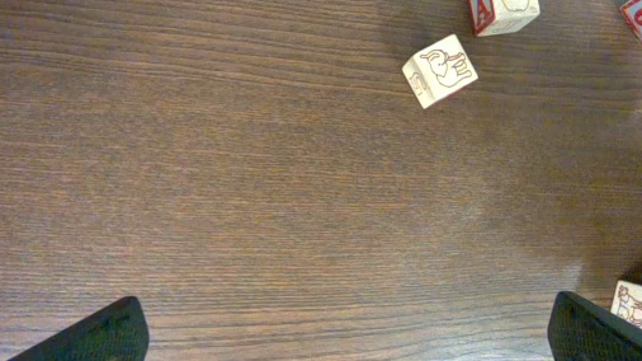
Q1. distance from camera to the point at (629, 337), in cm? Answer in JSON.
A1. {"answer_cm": 7.0}

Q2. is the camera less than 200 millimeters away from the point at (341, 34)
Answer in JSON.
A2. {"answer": false}

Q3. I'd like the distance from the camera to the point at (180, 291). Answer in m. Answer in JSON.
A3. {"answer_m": 0.254}

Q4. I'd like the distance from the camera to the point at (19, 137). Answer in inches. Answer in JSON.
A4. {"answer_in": 10.0}

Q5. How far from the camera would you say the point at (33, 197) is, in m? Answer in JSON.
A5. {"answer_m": 0.252}

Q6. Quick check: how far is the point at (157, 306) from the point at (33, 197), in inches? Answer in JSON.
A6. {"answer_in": 3.8}

